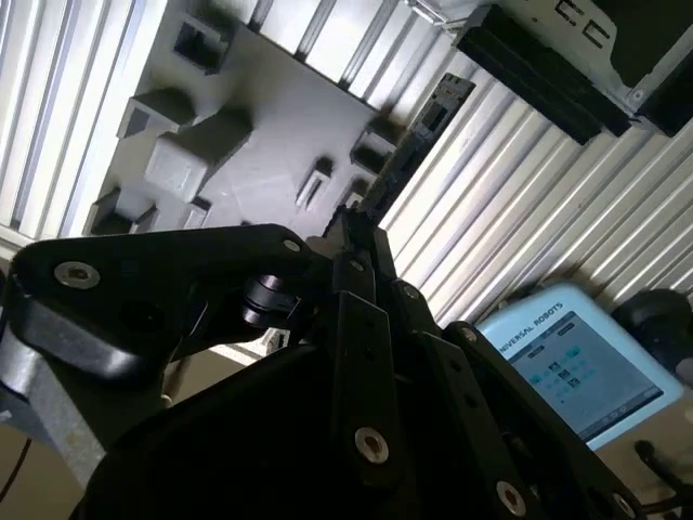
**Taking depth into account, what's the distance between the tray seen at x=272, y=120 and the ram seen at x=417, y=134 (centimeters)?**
21.9 cm

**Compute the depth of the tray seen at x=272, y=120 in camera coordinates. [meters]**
0.342 m

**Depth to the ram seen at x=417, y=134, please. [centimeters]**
15.1 cm

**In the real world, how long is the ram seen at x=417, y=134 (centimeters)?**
5.6 cm

